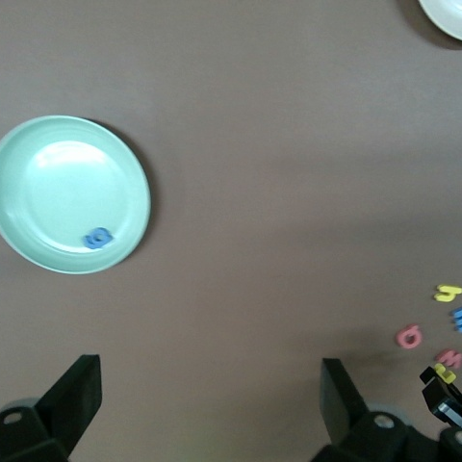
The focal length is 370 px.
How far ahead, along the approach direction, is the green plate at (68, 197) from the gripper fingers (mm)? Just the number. 327
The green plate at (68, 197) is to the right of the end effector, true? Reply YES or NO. NO
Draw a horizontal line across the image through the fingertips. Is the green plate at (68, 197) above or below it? above
